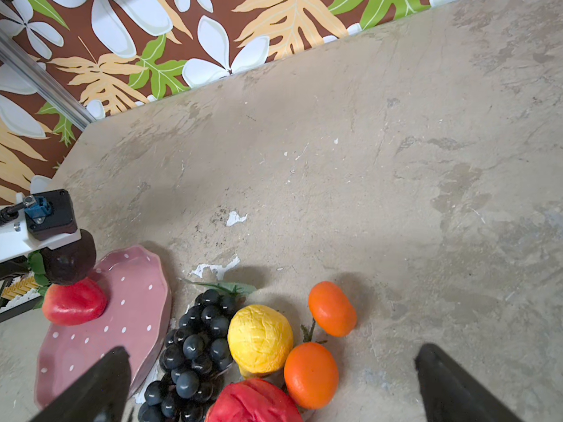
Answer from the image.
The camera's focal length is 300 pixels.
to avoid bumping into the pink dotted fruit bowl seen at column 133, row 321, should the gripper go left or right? right
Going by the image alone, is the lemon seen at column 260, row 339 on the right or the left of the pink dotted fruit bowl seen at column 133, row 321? right
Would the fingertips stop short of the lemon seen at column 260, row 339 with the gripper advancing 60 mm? yep
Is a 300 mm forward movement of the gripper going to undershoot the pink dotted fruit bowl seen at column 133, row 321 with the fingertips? nope
